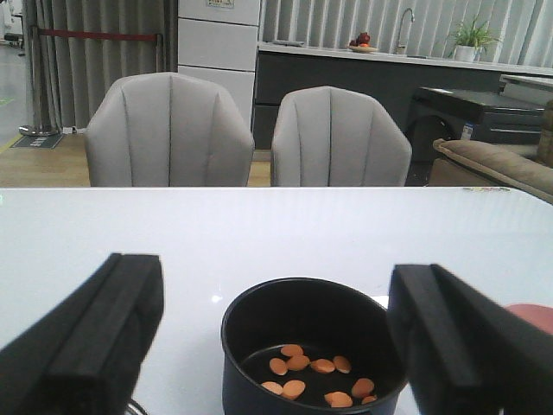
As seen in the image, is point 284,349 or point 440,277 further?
point 284,349

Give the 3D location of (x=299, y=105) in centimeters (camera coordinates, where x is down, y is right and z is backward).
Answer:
(-27.1, 7.3, -139.3)

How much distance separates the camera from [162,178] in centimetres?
135.4

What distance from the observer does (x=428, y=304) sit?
0.091m

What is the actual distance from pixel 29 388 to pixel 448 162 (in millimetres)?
1958

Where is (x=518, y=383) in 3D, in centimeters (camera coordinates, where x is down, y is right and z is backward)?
(3.2, 4.0, -7.0)

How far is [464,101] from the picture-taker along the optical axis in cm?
205.9

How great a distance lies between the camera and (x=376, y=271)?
25.83 inches

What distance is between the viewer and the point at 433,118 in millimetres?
2240

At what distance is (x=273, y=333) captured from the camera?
468mm

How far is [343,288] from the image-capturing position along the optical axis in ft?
1.450

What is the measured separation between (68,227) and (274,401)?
0.511m

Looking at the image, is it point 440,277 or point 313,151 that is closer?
point 440,277

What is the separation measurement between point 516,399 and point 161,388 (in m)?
0.409

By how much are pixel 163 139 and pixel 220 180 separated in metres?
0.220

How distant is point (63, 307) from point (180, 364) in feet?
1.312

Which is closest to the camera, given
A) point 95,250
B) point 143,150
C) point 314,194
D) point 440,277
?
point 440,277

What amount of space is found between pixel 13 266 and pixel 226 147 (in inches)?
31.44

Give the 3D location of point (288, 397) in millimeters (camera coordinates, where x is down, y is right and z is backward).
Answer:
(201, 11, -411)

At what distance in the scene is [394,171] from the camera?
1403mm

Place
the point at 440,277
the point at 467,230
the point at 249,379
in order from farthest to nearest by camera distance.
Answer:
the point at 467,230 → the point at 249,379 → the point at 440,277

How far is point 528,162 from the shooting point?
1621 millimetres

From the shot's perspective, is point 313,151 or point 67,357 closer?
point 67,357
